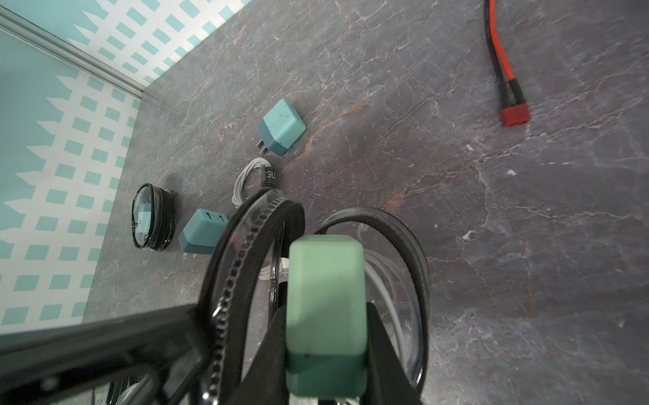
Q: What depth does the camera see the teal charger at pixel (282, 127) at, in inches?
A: 9.6 in.
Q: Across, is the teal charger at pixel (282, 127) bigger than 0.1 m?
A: Nope.
